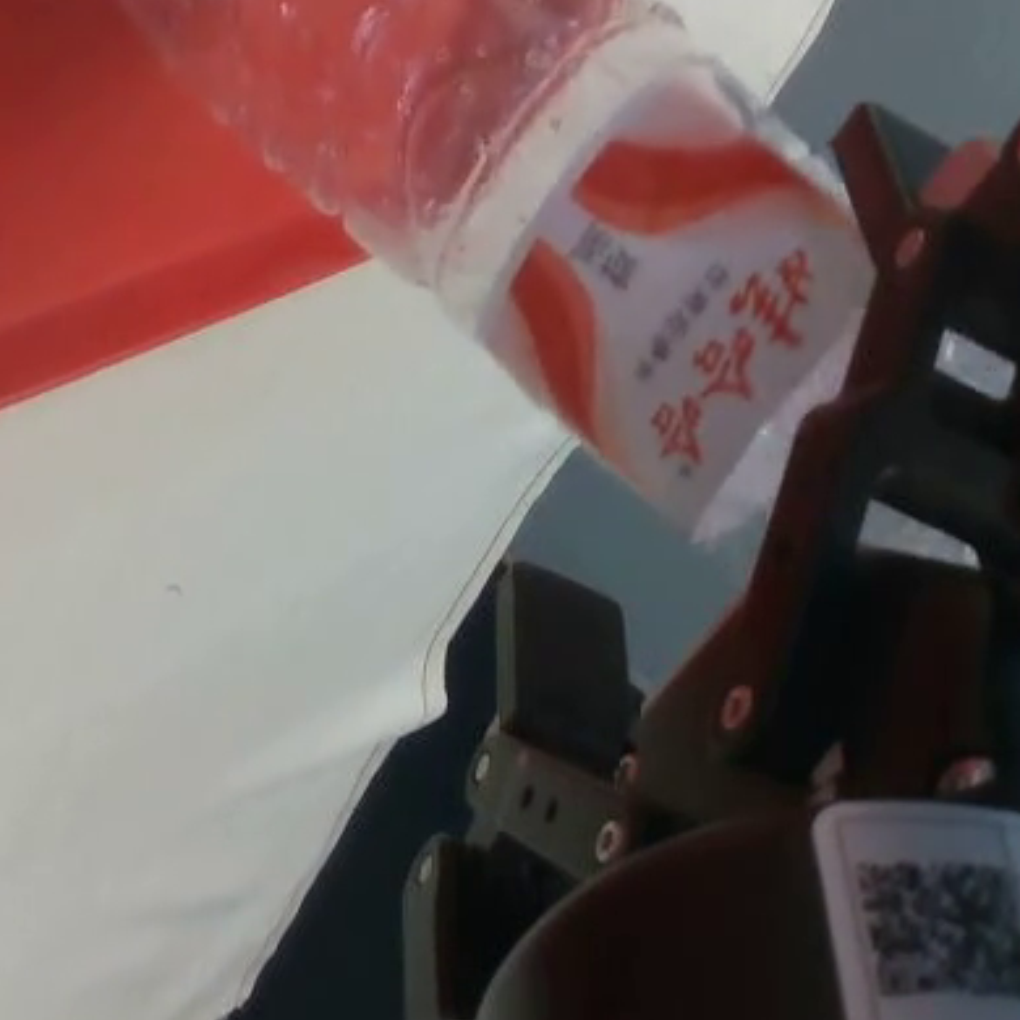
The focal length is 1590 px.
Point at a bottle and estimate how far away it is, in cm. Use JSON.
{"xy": [511, 126], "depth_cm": 23.9}
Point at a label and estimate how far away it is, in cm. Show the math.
Pixel: (686, 278)
Edge pixels: (569, 422), (786, 157)
Apparent size = √((786 - 569)² + (422 - 157)²) = 343 px
True size ≈ 5.1 cm
Depth = focal length × true size / apparent size = 1590 × 5.1 / 343 = 23.6 cm
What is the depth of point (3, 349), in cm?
34.4
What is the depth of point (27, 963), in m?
0.697
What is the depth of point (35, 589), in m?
0.453
